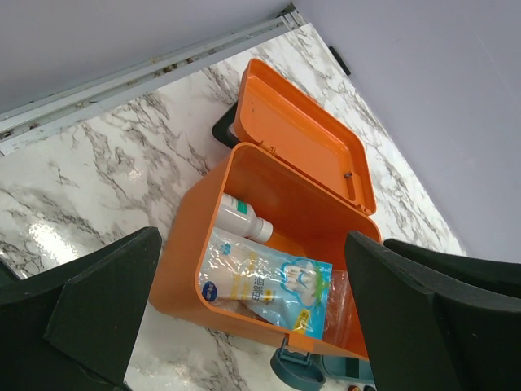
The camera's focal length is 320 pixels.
Prompt: Current distance from fingertips to the dark teal latch at column 297, row 371, in metres? Number only.
Response: 0.164

